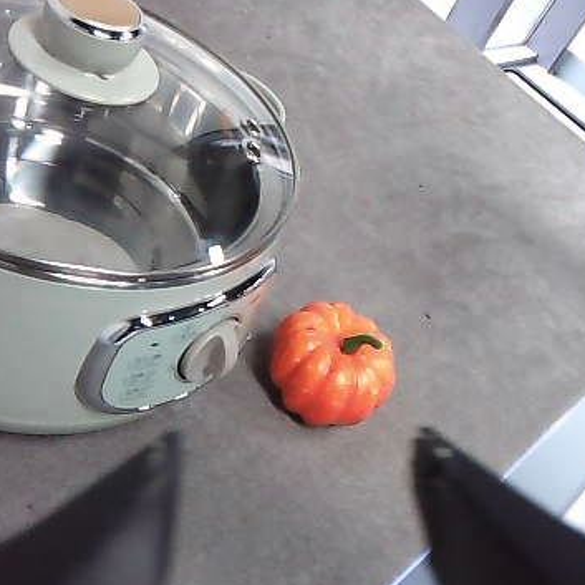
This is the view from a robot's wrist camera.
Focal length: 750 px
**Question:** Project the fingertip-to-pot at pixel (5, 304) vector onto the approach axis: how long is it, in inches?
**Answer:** 7.1 inches

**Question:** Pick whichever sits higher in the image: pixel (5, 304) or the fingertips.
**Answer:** pixel (5, 304)

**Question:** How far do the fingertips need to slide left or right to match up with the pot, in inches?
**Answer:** 4.8 inches left

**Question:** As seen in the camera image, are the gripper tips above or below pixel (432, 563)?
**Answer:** above

